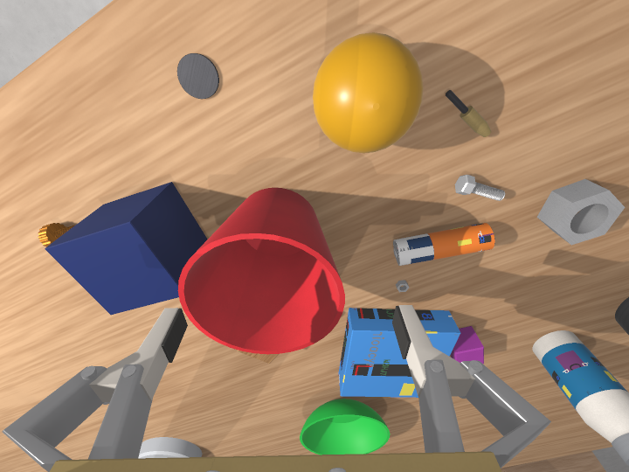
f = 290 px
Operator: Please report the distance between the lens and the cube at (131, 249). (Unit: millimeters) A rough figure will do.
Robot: 170 mm.
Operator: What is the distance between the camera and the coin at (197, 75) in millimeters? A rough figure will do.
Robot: 172 mm.
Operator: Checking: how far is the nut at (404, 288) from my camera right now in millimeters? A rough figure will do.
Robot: 264 mm.
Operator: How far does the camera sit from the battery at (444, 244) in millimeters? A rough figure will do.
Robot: 219 mm.
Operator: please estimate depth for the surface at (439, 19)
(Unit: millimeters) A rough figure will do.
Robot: 161 mm.
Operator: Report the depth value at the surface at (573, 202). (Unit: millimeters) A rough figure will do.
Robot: 200 mm.
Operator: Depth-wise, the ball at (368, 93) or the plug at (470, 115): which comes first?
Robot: The ball.
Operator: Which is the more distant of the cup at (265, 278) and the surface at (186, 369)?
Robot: The surface at (186, 369).
